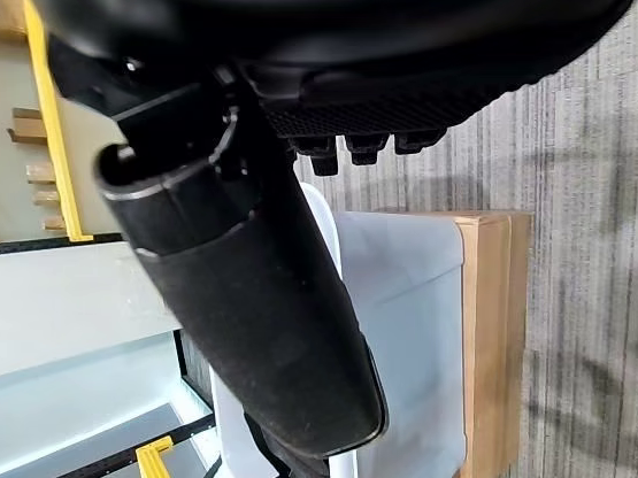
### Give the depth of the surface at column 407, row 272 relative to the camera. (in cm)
The depth is 46cm.

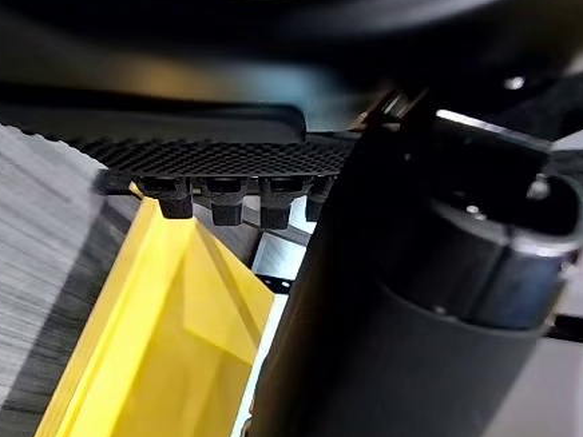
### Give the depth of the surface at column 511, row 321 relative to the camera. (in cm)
The depth is 6cm.

